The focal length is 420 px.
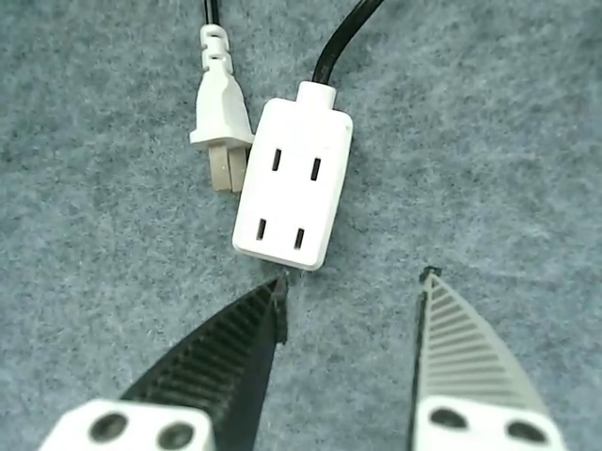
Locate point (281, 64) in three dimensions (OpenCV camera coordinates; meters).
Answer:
(-0.006, -0.053, 0.141)

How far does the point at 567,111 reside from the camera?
5.12 inches

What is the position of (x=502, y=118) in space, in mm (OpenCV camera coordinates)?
(63, -33, 133)

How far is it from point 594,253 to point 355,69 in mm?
97

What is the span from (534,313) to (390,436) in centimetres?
6.8

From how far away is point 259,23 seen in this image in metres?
0.139

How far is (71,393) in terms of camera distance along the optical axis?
0.573ft

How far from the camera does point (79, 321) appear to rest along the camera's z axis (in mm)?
169

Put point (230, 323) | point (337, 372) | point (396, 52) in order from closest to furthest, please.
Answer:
point (230, 323)
point (396, 52)
point (337, 372)

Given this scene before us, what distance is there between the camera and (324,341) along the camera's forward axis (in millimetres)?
155

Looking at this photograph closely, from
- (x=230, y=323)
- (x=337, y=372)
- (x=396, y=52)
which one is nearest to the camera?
(x=230, y=323)

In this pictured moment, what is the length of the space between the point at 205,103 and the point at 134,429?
0.299 feet

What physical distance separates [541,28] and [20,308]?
0.212 metres

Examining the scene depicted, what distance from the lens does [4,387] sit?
180 mm

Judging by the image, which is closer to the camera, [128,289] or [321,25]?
[321,25]

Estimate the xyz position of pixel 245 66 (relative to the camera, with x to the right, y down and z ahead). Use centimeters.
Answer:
(-1.8, -5.3, 14.2)

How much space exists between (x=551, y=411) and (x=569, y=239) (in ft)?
0.199

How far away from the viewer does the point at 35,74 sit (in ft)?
0.505

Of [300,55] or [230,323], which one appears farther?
[300,55]

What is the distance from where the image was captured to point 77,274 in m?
0.165

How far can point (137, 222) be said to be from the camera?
157mm

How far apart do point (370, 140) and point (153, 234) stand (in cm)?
8.5

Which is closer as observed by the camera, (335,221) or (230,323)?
(230,323)
